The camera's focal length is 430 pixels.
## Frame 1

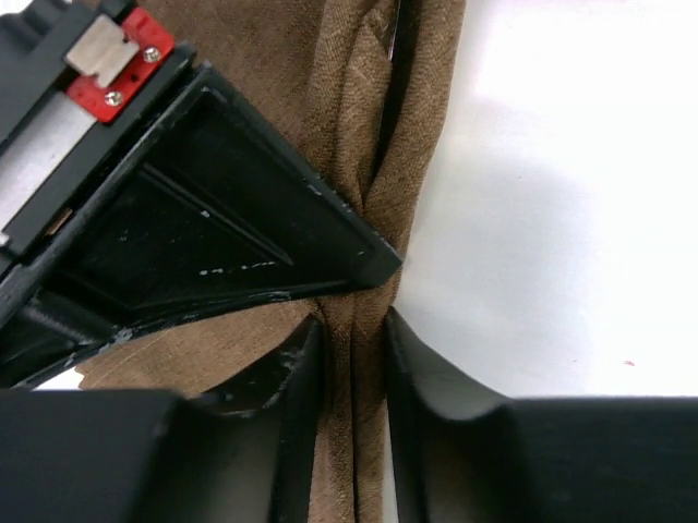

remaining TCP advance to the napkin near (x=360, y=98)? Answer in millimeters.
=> 38 mm
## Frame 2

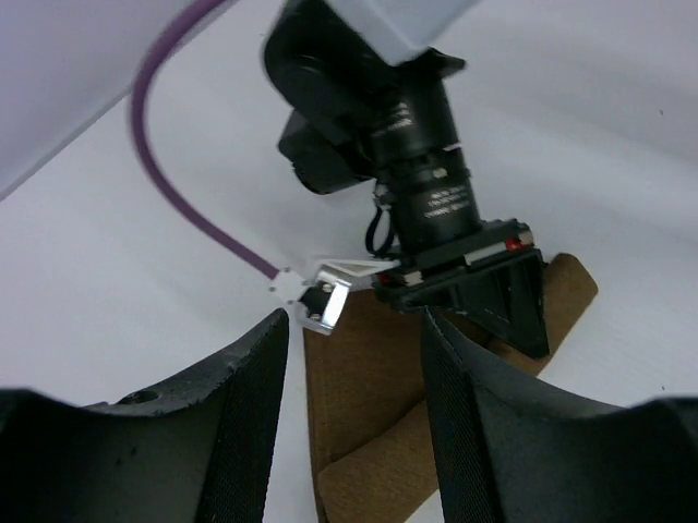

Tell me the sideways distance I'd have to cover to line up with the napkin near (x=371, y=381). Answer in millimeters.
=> right 14 mm
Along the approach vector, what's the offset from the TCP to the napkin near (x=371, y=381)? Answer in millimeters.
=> 57 mm
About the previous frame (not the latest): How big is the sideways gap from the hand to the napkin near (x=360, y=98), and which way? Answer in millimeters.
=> right 3 mm
